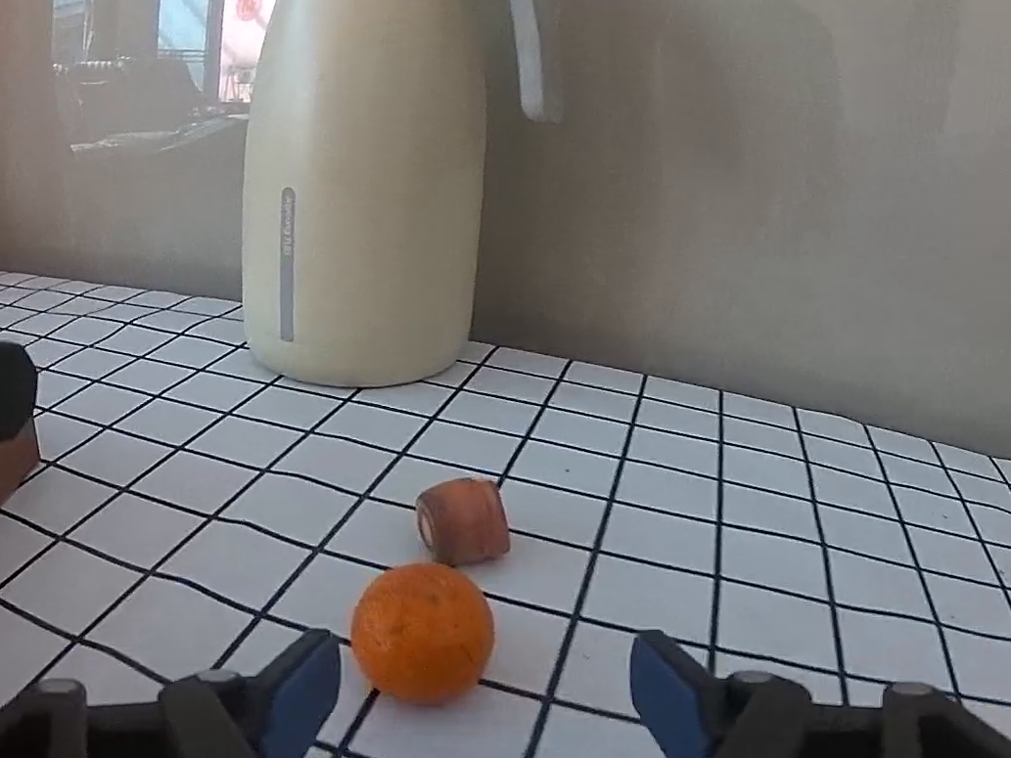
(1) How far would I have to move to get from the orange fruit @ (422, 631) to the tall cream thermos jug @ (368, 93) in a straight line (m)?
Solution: They're about 0.258 m apart.
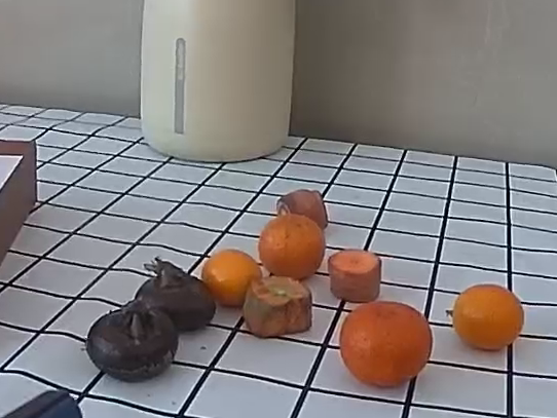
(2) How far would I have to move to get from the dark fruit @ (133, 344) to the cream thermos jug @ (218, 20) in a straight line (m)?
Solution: They're about 0.342 m apart.
